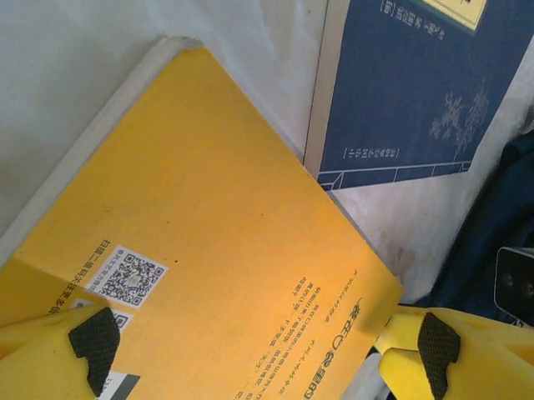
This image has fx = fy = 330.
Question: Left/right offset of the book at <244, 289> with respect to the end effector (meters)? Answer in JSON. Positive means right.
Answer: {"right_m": -0.008}

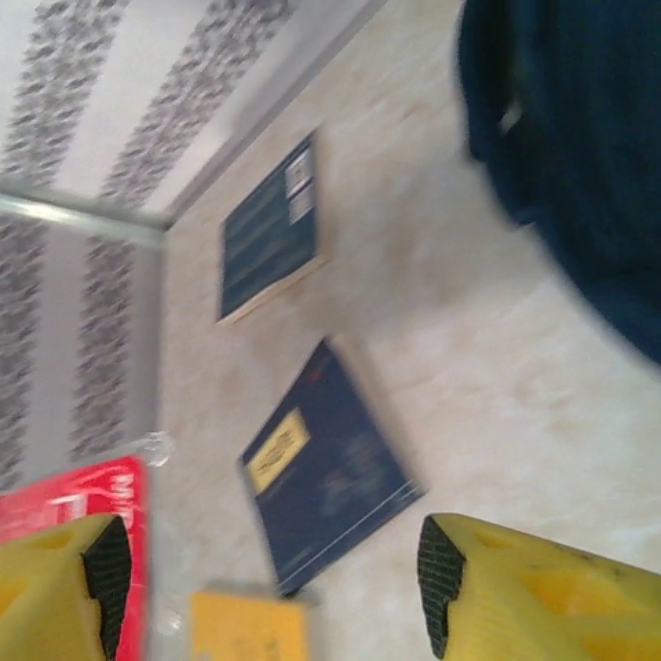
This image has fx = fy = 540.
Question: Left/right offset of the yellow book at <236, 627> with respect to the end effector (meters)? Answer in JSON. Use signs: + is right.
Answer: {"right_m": -0.031}

